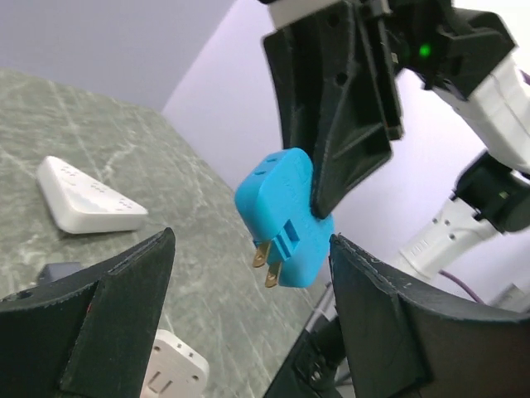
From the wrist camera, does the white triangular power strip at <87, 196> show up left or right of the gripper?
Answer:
left
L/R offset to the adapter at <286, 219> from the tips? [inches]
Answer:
0.7 inches right
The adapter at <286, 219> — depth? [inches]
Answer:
roughly 6.3 inches
